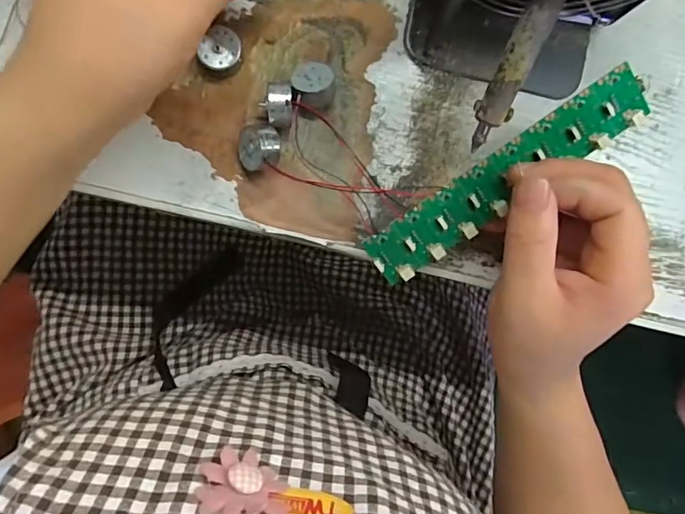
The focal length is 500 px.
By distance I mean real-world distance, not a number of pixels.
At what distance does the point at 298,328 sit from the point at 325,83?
0.273 m

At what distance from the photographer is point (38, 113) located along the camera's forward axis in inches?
7.27

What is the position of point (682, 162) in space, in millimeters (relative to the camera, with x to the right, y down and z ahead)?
(211, -59, 301)

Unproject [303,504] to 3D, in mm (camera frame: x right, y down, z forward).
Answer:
(-16, 103, 212)

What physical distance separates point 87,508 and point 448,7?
0.292 metres

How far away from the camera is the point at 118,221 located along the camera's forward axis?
1.476 ft

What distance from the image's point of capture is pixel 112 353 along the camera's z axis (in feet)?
1.381

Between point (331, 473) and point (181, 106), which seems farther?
point (181, 106)

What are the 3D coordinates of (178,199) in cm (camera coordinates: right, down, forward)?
(-9.0, -3.2, 27.5)

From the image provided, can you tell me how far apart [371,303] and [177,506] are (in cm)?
33.3

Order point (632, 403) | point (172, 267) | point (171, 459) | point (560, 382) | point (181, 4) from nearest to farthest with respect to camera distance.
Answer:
point (181, 4) → point (171, 459) → point (560, 382) → point (172, 267) → point (632, 403)

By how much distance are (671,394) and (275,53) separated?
3.640ft

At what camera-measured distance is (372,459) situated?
0.257 meters

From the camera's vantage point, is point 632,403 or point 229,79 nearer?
point 229,79

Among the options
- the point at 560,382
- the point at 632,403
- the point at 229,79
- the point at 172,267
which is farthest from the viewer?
the point at 632,403

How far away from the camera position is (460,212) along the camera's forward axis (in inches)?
9.94

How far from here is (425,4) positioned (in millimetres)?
280

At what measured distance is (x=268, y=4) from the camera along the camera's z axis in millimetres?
279

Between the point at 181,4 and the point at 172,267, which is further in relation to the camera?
the point at 172,267

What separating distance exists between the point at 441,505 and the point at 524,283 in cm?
11.6

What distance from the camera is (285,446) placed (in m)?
0.242

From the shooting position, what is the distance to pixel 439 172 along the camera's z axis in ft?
0.937
